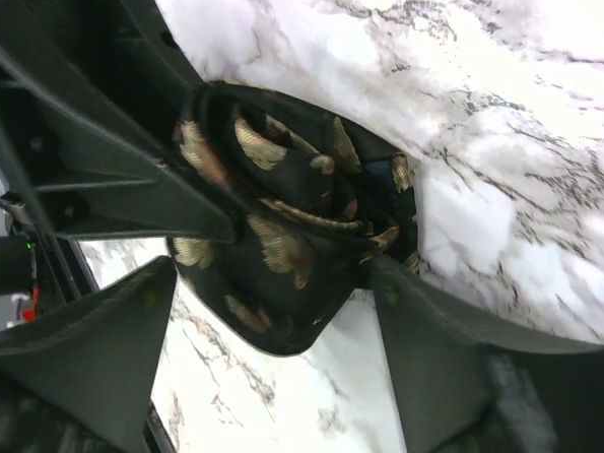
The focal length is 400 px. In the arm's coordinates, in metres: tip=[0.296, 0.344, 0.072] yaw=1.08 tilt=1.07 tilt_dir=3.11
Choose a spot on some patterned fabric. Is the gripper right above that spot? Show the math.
Patterned fabric: at (320, 189)
Spot straight below the gripper: (271, 264)
Offset right in the picture ≈ 0.023 m
Offset up in the picture ≈ 0.026 m
Picture right, in the arm's axes = (cos(yaw), sin(yaw)) = (cos(1.08), sin(1.08)) = (0.471, 0.882)
Picture up, in the arm's axes = (-sin(yaw), cos(yaw)) = (-0.882, 0.471)
Move = offset right * picture right + offset up * picture up = 0.023 * (0.471, 0.882) + 0.026 * (-0.882, 0.471) = (-0.012, 0.033) m
Goal = tip + move = (0.296, 0.344) + (-0.012, 0.033) = (0.284, 0.377) m
Length of the move = sqrt((-0.012)^2 + 0.033^2) = 0.035 m
Lined up (within 0.02 m)? 0.035 >= 0.02, so no
